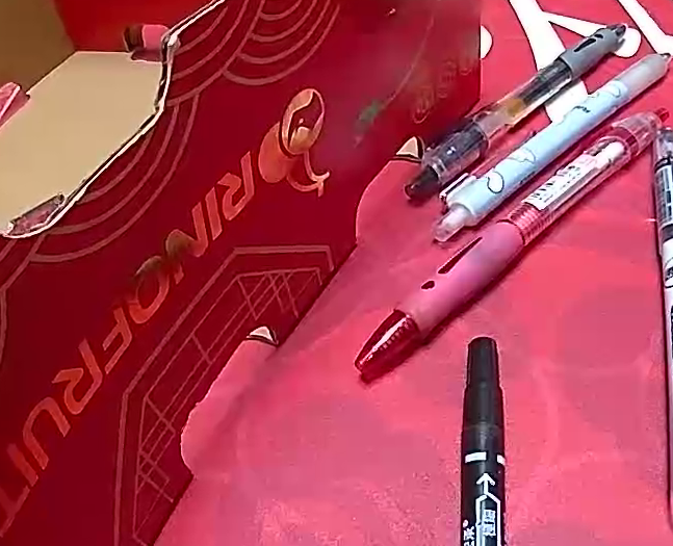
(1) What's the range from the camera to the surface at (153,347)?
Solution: Approx. 5 in
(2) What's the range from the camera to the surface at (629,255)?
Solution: Approx. 6 in
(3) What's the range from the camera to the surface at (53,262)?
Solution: Approx. 4 in
